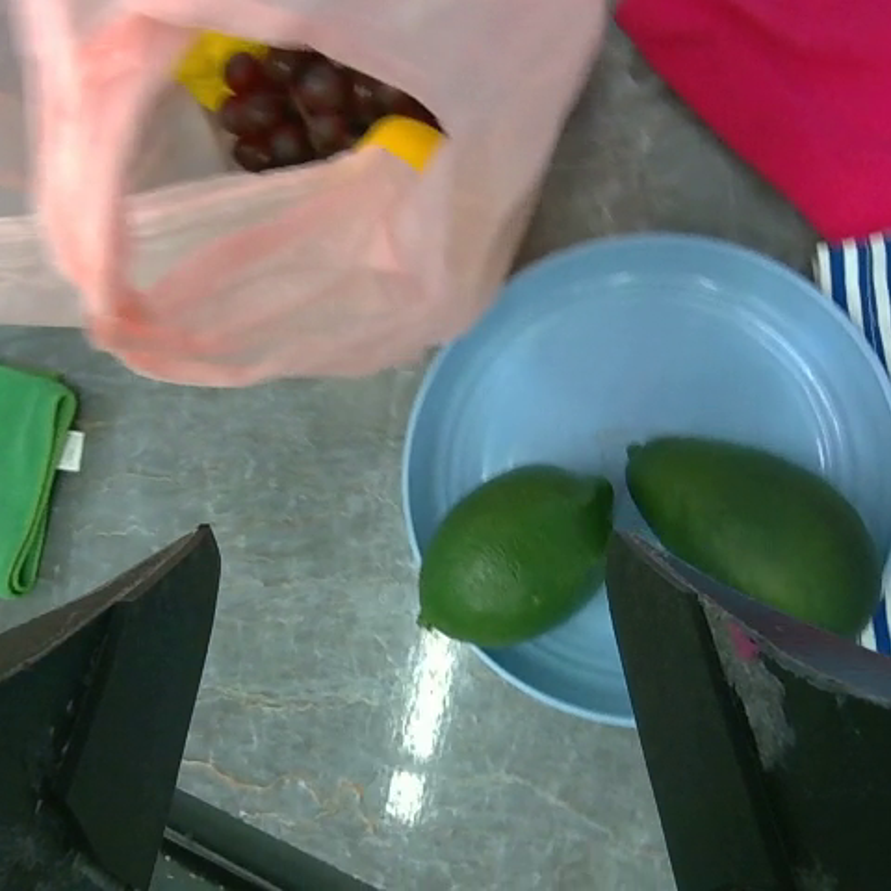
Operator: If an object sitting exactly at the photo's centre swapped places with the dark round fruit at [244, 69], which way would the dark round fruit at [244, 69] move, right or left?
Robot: Right
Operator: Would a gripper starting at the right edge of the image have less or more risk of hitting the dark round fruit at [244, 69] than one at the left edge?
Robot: Less
